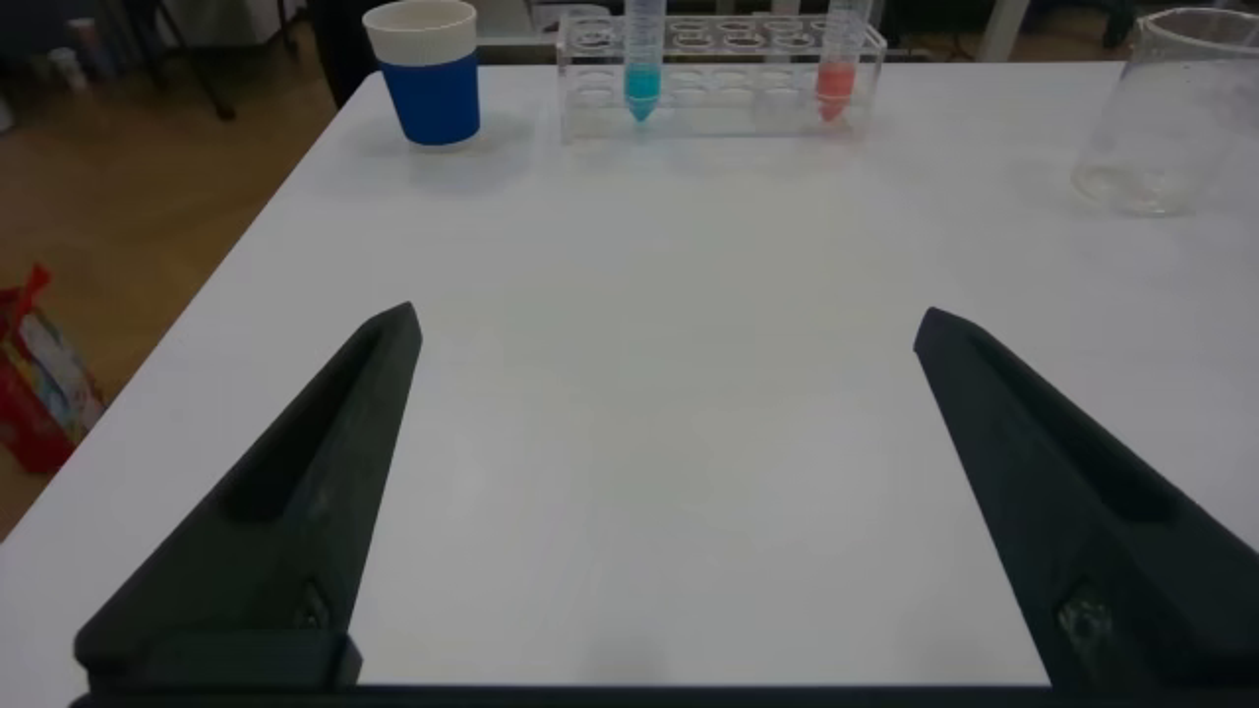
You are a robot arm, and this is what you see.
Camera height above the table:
22.5 centimetres
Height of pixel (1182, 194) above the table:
2.0 centimetres
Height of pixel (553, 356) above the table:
0.0 centimetres
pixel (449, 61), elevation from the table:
6.6 centimetres
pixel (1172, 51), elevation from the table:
9.9 centimetres
